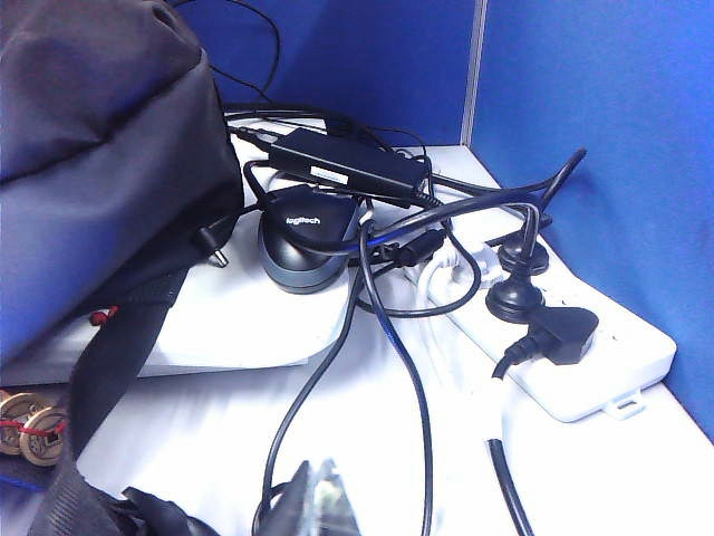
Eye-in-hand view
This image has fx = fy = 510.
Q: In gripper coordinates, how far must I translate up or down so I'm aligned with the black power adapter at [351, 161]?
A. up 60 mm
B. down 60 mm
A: B
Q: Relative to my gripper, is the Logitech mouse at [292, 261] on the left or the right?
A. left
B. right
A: A
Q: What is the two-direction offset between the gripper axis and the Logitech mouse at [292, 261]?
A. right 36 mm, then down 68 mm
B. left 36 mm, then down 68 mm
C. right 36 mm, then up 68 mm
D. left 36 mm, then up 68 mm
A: B
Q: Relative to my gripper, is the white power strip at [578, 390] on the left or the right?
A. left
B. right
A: B
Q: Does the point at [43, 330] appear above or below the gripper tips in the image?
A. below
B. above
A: B
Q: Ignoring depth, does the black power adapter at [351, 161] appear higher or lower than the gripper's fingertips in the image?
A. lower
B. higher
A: B
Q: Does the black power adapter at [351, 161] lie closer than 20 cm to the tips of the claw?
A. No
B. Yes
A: A
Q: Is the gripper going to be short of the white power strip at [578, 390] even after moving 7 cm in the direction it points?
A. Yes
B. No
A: A
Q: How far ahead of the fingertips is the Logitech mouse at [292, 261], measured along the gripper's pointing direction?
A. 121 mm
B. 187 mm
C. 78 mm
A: B
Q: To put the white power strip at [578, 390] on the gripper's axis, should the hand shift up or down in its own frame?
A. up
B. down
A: B
